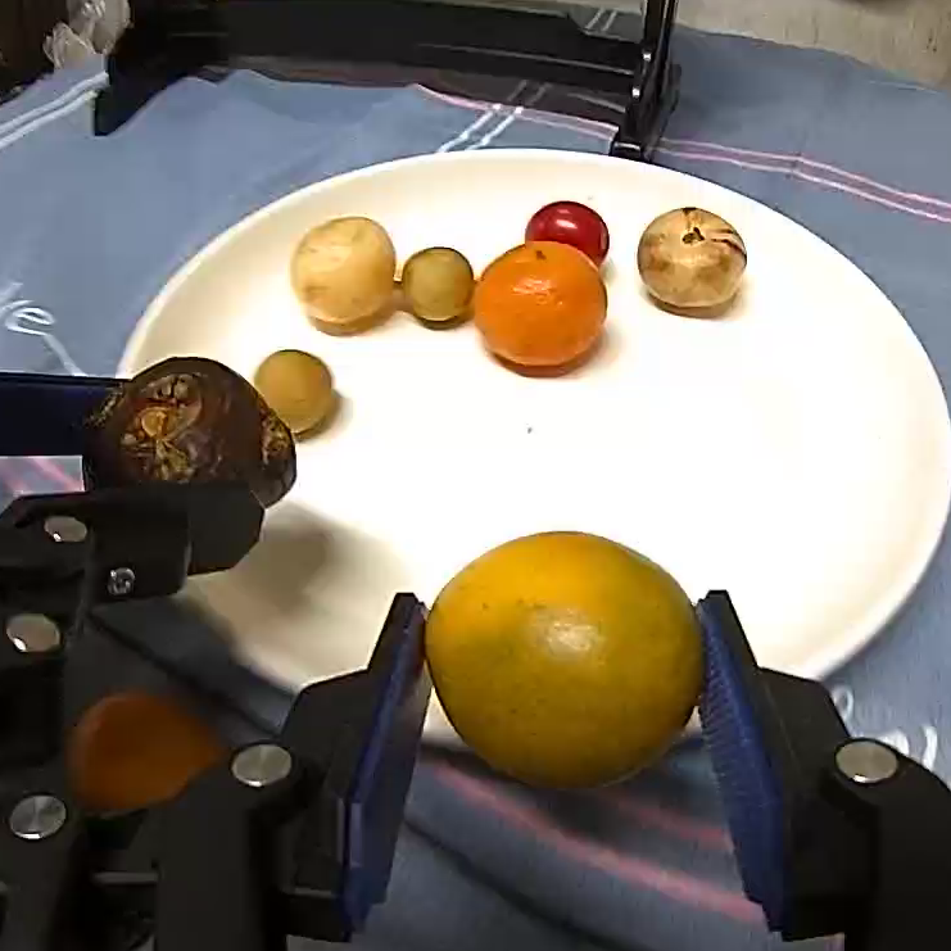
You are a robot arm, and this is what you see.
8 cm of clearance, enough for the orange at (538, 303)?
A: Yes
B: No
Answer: A: Yes
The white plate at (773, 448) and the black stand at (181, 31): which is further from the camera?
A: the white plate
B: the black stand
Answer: B: the black stand
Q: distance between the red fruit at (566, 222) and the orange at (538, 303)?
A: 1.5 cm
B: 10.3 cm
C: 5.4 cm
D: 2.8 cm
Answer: C: 5.4 cm
